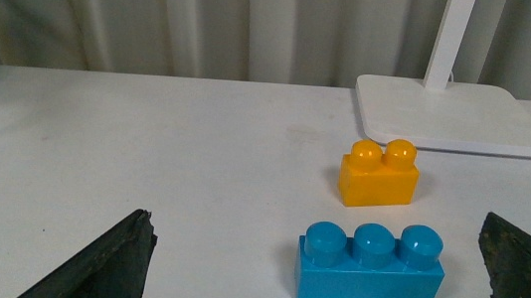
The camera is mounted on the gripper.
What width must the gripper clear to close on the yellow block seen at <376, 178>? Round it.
7 cm

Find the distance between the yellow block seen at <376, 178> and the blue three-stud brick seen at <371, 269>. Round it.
11 cm

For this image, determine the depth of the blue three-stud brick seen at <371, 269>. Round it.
26 cm

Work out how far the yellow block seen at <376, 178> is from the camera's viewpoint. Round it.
35 cm

